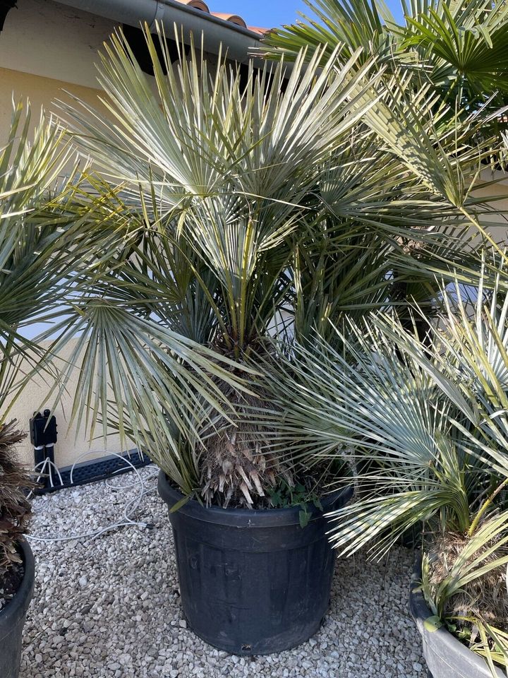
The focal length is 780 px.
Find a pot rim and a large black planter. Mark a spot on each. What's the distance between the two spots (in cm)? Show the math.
Pot rim: pixel (249, 513), depth ≈ 253.9 cm
Large black planter: pixel (252, 572), depth ≈ 258.8 cm
Offset across the image ≈ 20.7 cm
Depth offset = 258.8 - 253.9 = 4.9 cm
Straight-line distance = √(offset across the image² + depth offset²) = √(20.7² + 4.9²) = 21.3 cm
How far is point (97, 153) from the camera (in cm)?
245.9
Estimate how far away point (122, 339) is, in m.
2.291
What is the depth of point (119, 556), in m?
3.110
